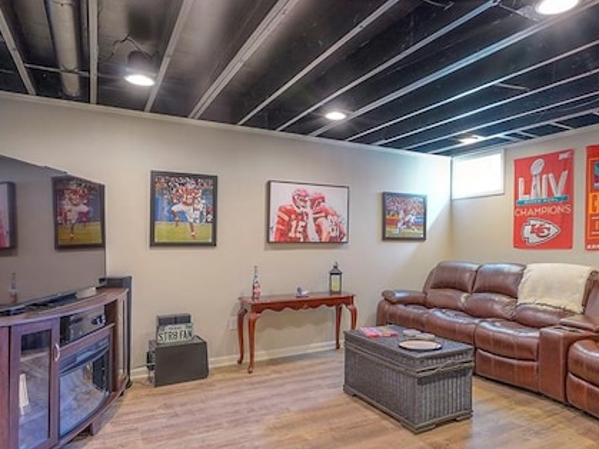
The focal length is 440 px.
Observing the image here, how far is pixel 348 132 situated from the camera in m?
4.83

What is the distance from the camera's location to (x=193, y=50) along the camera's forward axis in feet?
10.5

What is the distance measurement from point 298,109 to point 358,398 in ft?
8.34

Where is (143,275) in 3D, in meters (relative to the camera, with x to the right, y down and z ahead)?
(-1.42, 0.48, 4.28)

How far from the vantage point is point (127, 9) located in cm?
268

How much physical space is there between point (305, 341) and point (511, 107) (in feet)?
10.3

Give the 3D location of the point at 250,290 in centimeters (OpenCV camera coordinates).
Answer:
(-49, 71, 469)

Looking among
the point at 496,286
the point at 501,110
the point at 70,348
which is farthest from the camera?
the point at 496,286

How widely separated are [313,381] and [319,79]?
100 inches

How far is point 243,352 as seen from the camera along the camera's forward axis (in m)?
4.58

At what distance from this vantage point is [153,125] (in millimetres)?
4376

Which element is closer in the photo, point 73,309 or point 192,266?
point 73,309

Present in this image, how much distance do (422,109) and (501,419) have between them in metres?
2.52

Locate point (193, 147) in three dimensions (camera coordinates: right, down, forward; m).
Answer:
(-1.00, -0.73, 4.52)

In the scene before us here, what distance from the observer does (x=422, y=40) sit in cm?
250

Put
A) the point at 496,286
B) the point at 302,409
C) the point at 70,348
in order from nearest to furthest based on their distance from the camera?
the point at 70,348
the point at 302,409
the point at 496,286

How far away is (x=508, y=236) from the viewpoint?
16.3ft

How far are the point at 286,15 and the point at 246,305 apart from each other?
9.16ft

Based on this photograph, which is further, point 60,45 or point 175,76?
point 175,76

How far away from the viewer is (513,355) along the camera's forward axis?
349 centimetres

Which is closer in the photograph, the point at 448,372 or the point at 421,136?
the point at 448,372

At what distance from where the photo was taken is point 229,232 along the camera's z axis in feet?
15.2

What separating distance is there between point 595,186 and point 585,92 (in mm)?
1287
